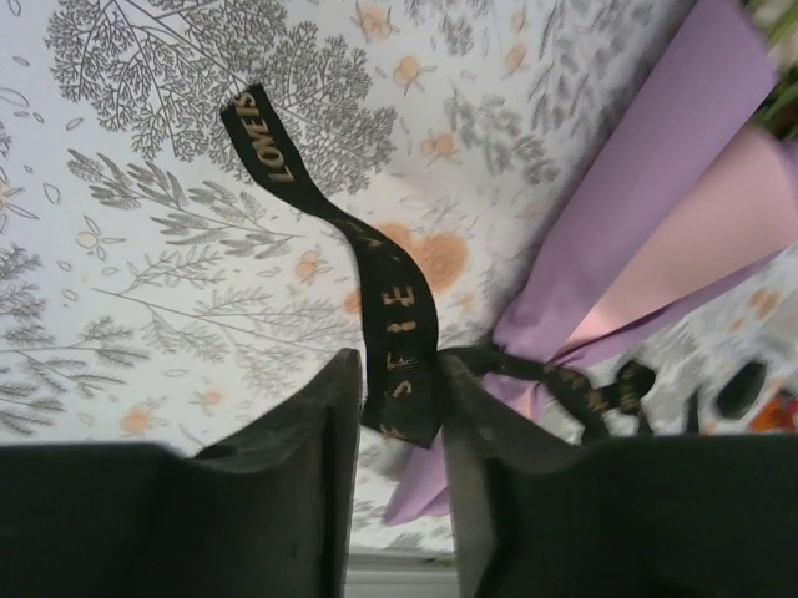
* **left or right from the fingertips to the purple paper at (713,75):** Right.
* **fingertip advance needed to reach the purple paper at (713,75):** 18.5 cm.
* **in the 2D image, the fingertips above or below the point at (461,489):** Above.
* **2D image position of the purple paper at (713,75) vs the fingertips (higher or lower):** Higher.
